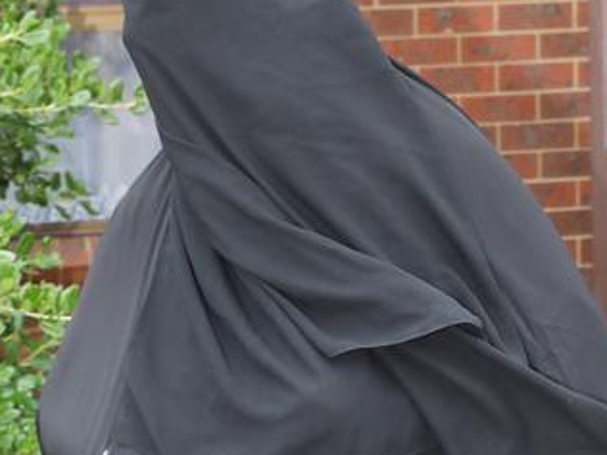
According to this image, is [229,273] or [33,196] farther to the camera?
[33,196]

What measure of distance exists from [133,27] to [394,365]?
619 millimetres

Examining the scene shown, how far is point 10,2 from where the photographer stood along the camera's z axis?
4588 mm

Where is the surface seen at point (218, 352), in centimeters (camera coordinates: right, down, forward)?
(-12, 18, 237)

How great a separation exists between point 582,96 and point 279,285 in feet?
10.5

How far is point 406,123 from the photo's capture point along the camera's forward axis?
92.9 inches

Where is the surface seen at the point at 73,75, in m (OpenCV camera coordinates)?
(-0.56, -0.37, 4.13)

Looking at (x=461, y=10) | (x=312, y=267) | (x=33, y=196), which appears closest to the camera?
(x=312, y=267)

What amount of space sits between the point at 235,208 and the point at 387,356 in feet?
0.99

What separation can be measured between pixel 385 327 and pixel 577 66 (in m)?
3.18

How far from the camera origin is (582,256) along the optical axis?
5471 mm

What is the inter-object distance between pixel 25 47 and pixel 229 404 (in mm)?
1895

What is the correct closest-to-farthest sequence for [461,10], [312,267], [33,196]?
[312,267]
[33,196]
[461,10]

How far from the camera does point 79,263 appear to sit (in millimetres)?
5356

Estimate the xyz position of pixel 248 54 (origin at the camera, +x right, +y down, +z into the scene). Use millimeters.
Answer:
(-76, -240, 2324)

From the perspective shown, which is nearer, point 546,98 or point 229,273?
point 229,273

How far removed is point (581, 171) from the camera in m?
5.41

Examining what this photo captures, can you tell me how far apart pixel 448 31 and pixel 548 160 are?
537 millimetres

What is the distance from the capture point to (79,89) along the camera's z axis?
4.07m

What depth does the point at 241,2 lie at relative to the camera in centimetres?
233

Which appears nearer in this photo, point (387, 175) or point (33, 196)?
point (387, 175)

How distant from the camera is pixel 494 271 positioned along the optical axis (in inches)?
94.1

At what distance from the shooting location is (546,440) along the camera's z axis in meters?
2.40
